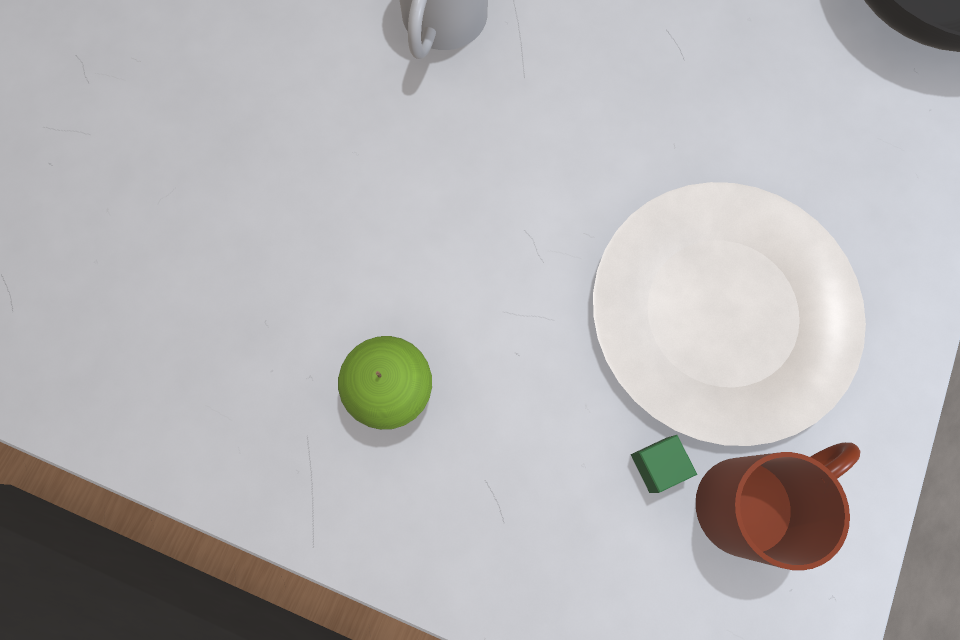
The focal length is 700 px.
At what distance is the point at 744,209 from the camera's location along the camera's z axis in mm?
533

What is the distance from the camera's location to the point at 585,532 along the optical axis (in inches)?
19.21

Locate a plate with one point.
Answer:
(729, 314)

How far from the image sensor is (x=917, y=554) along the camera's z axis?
0.89 m

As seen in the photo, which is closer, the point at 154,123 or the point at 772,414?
the point at 772,414

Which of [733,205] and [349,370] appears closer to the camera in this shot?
[349,370]

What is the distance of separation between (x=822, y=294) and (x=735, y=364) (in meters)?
0.09

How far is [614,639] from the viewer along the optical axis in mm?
472

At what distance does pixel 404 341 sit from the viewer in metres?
0.48

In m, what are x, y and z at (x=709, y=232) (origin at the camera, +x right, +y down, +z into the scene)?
(0.176, -0.067, 0.534)

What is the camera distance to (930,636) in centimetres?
81.0

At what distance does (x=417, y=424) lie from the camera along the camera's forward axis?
50.5cm

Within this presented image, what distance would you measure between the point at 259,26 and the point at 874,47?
51.2 cm

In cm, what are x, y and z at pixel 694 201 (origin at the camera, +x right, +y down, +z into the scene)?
(16.4, -9.0, 53.2)

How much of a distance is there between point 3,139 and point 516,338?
437 millimetres

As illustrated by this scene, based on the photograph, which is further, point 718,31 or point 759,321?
point 718,31

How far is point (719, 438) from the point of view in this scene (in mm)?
488

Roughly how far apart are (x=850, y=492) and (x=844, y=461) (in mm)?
81
